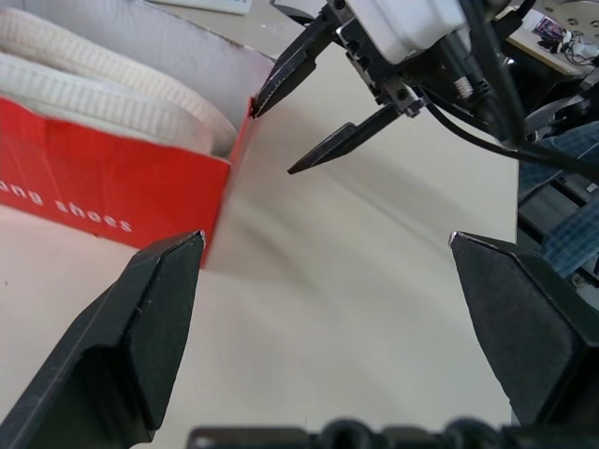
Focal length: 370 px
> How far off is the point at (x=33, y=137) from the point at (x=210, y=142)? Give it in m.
0.079
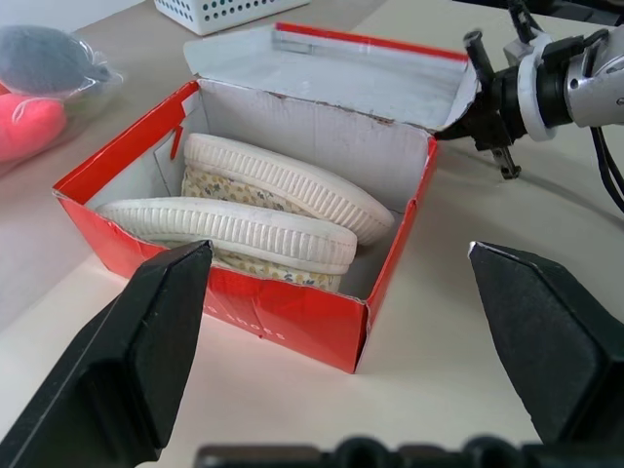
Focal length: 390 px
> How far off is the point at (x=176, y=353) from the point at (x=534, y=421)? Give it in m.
0.072
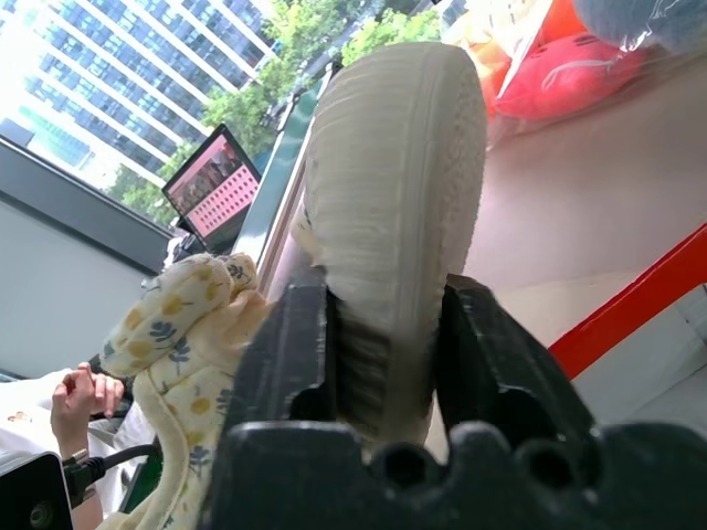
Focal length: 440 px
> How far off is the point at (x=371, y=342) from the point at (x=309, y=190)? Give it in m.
0.031
